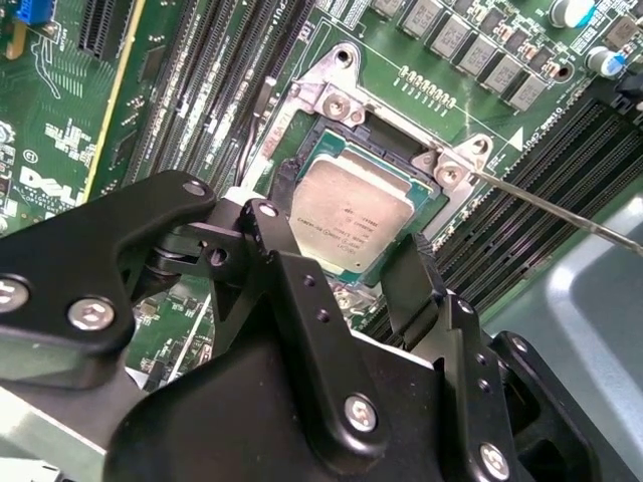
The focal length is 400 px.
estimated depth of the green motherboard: 128mm
